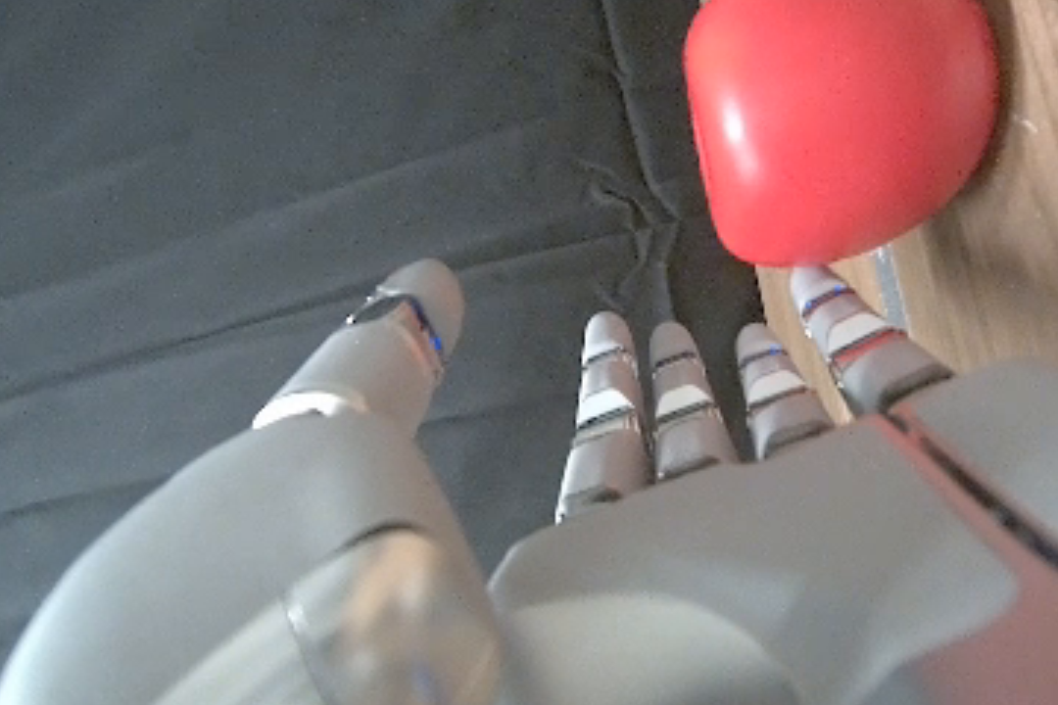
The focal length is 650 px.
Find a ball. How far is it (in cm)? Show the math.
Location: (836, 101)
Opposite edges: (695, 123), (997, 80)
Size in pixels = sqrt((997 - 695)^2 + (123 - 80)^2) = 305 px
Actual size ≈ 7.0 cm
Depth = focal length * actual size / size in pixels = 650 * 7.0 / 305 = 14.9 cm
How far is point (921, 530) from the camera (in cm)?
5.8
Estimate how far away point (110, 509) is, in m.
0.519
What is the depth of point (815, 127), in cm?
14.3
